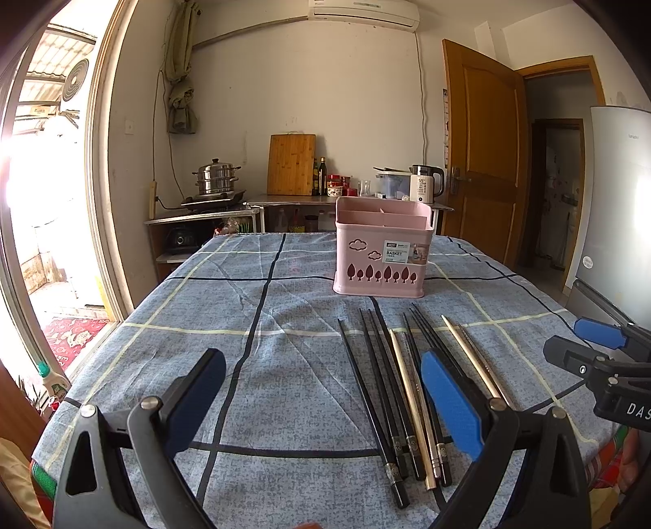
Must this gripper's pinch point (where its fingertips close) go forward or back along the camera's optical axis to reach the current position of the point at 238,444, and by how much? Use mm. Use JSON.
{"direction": "forward", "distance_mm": 23}

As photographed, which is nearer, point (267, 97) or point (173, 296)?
point (173, 296)

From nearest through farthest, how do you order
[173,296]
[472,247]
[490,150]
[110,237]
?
[173,296] < [472,247] < [110,237] < [490,150]

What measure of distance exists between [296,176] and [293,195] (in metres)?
0.128

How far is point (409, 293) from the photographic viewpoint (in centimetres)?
37.7

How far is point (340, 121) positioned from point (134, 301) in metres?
1.760

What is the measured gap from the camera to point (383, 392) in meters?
0.208

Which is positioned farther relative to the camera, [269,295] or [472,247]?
[472,247]

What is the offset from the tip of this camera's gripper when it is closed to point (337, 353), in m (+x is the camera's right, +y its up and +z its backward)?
(0.017, -0.044, -0.129)

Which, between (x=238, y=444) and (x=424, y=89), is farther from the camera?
(x=424, y=89)

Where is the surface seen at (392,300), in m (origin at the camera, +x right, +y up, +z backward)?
(0.106, -0.030, -0.365)

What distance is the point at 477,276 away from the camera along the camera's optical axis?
0.449m

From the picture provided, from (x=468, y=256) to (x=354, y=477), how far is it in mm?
594

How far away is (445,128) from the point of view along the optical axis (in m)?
1.504

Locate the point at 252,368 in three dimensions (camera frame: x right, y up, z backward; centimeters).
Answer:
(-6.9, -8.8, -23.4)

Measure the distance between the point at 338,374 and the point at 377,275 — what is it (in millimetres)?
187

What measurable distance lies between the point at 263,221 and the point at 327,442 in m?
1.273

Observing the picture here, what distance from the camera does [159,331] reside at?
0.276 metres

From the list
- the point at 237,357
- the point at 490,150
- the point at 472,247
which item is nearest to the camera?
the point at 237,357

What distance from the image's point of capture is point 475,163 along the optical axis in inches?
50.64

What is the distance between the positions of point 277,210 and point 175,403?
1.618 meters

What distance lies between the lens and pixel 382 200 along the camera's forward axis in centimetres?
41.3

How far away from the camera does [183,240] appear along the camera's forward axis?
1.391 m

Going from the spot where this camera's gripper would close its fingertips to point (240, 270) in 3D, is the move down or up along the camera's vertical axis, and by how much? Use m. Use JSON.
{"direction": "up", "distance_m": 0.052}

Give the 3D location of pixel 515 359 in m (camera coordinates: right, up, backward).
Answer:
(0.234, -0.096, -0.223)

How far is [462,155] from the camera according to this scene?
1268 millimetres

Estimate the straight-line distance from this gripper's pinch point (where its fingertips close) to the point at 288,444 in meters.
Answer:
0.096
